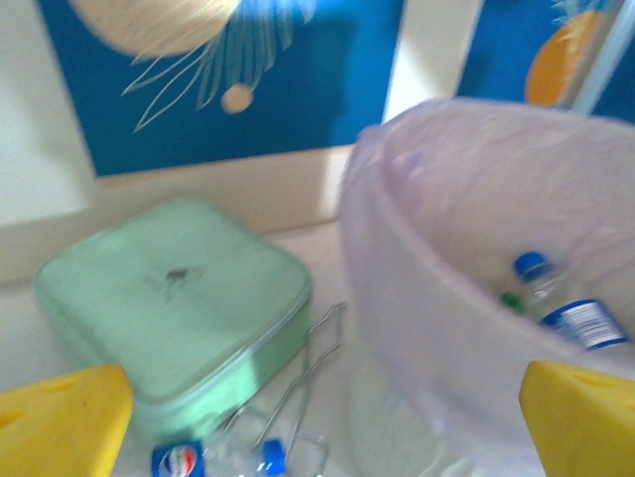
After a forward step of 11 cm, would the gripper's fingertips sit short of the blue label at pixel [585, 322]? Reply YES or NO.
YES
Is the blue-capped bottle at pixel [559, 303] farther than 15 cm from the gripper's fingertips by straight-line distance? Reply YES or NO.
YES
Which sideways direction should the gripper take to stay clear of the blue label at pixel [585, 322]?
left
